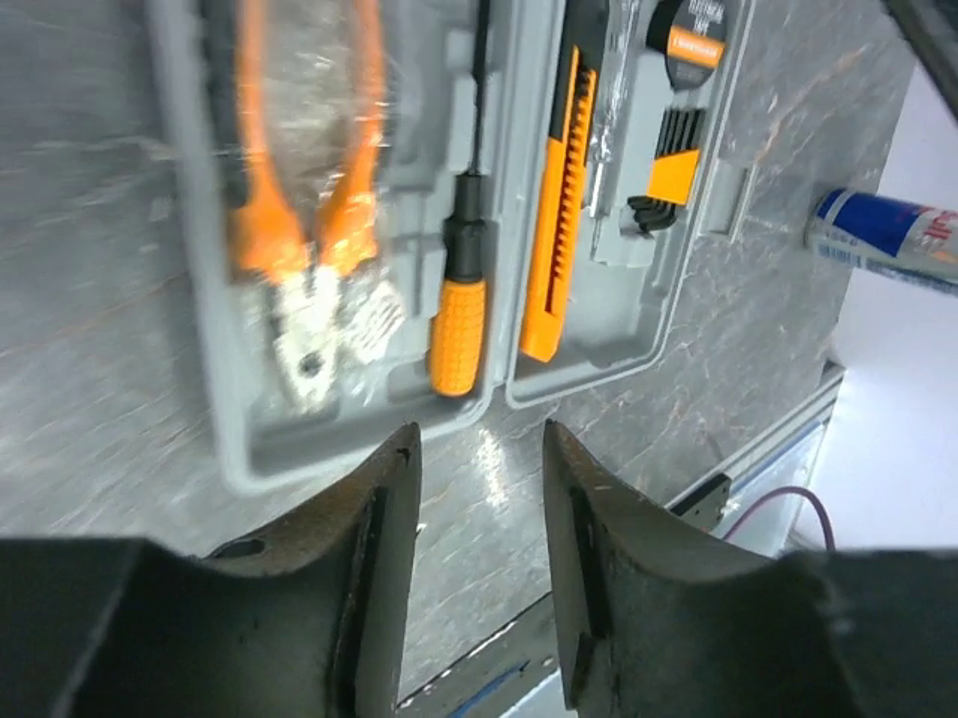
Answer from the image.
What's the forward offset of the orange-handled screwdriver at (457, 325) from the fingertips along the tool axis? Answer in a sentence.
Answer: The along-axis distance from the fingertips to the orange-handled screwdriver at (457, 325) works out to 9.1 cm.
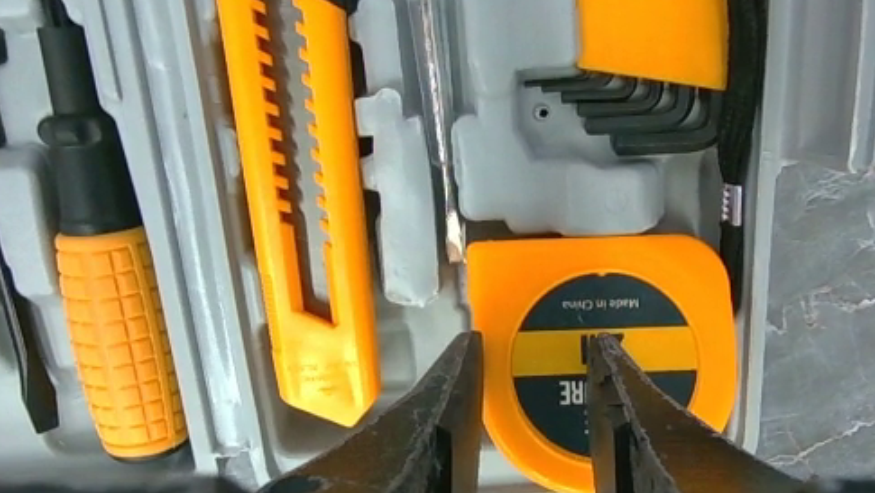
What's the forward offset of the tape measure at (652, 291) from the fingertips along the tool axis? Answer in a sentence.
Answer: The along-axis distance from the fingertips to the tape measure at (652, 291) works out to 1.3 cm.
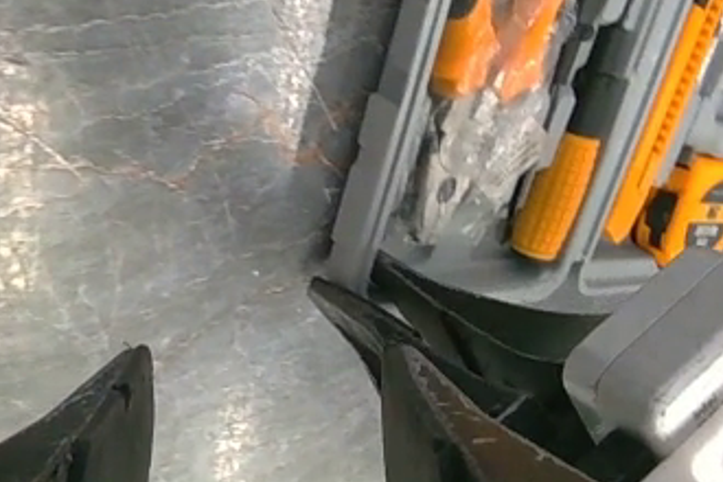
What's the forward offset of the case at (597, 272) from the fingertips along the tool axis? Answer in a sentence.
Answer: The along-axis distance from the fingertips to the case at (597, 272) works out to 15.9 cm.
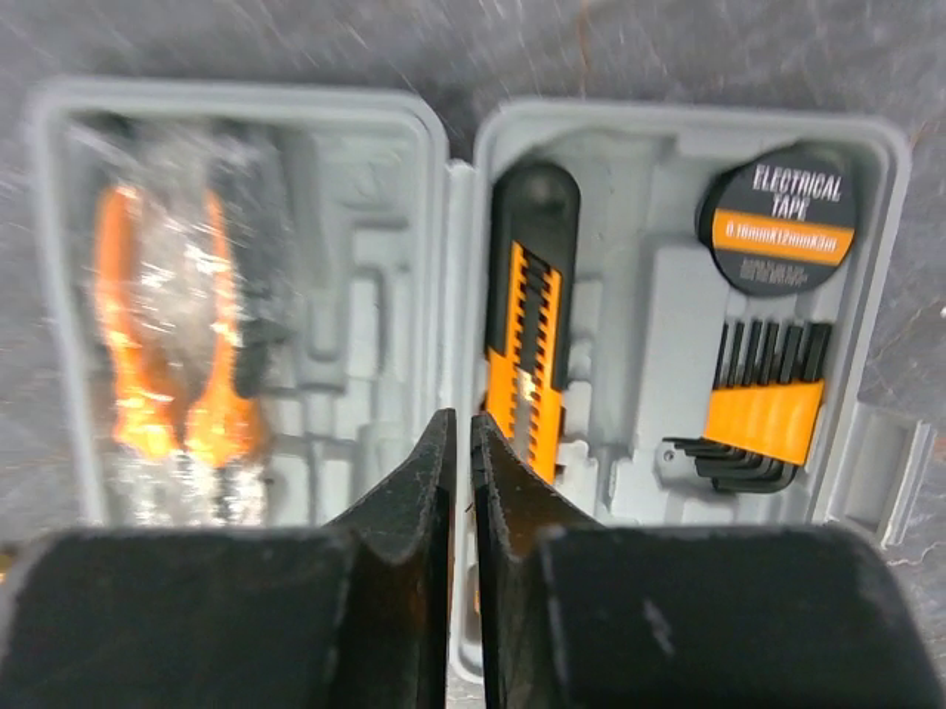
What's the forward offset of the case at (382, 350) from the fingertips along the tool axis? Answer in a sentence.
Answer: The along-axis distance from the fingertips to the case at (382, 350) works out to 3.9 cm.
